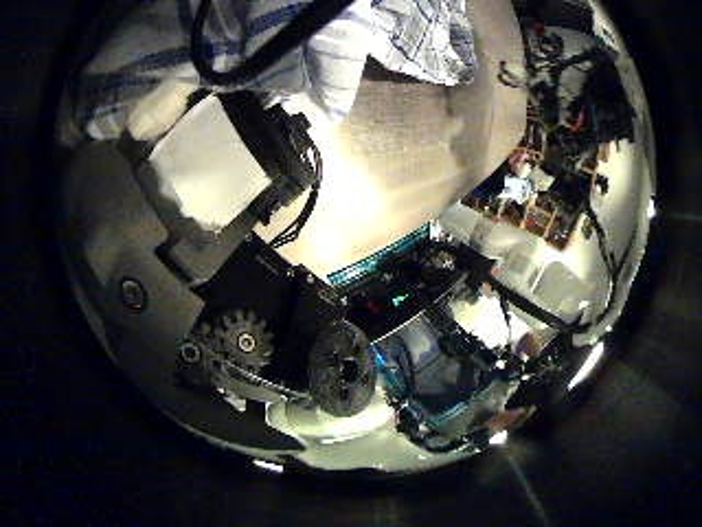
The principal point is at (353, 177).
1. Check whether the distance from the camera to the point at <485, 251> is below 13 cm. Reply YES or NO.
NO
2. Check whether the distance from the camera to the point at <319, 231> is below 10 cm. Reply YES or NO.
NO
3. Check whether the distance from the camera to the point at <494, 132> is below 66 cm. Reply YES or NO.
YES
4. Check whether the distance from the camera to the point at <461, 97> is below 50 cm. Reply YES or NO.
YES
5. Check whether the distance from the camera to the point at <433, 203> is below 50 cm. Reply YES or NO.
YES
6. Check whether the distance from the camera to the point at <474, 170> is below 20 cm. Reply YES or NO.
NO
